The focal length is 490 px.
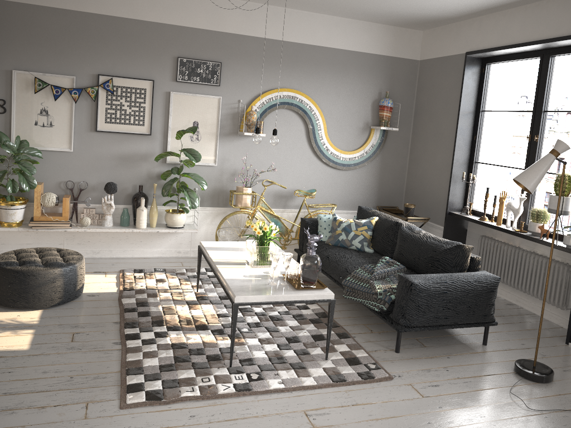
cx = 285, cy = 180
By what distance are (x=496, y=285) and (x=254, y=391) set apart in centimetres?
210

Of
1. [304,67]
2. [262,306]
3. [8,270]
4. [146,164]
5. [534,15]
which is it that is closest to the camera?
[8,270]

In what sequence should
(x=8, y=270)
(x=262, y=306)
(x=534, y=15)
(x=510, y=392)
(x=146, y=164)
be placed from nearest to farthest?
(x=510, y=392)
(x=8, y=270)
(x=262, y=306)
(x=534, y=15)
(x=146, y=164)

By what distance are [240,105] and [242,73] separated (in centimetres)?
37

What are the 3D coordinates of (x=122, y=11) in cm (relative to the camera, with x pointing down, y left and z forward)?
(-179, 173, 524)

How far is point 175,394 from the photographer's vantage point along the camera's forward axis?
288 centimetres

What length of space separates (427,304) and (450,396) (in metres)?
0.67

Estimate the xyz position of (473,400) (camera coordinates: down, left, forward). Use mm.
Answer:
(1410, -1202, 3151)

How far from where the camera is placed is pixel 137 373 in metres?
3.09

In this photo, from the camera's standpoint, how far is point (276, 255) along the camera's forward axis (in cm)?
346

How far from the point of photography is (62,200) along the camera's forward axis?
17.4ft

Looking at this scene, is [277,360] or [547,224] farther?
[547,224]

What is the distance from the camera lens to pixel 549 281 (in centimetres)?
463

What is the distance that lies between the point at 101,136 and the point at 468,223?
4.32 metres

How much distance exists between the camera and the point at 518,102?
45022 mm

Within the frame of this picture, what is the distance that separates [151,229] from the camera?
211 inches

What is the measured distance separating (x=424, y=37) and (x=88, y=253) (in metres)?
4.87

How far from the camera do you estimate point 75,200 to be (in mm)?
5165

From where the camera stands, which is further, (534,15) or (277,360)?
(534,15)

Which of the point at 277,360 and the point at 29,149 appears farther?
the point at 29,149

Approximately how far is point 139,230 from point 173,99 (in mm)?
1492

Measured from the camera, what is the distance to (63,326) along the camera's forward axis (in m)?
3.70

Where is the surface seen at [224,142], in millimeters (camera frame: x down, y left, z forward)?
(-445, 710, 5788)
